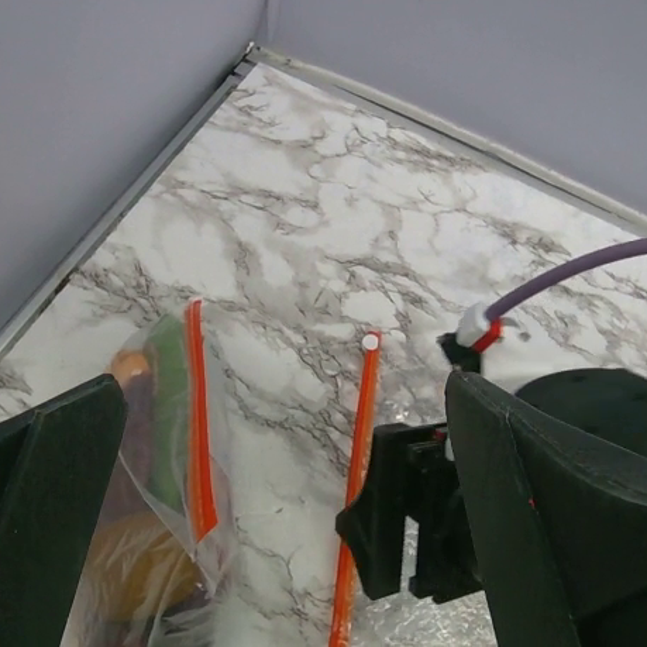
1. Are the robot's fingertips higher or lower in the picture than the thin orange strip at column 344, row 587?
Higher.
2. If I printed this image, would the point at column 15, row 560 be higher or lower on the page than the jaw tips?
Lower.
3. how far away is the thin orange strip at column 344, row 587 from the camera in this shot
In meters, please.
0.424 meters.
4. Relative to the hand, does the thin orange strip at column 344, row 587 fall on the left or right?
Right.
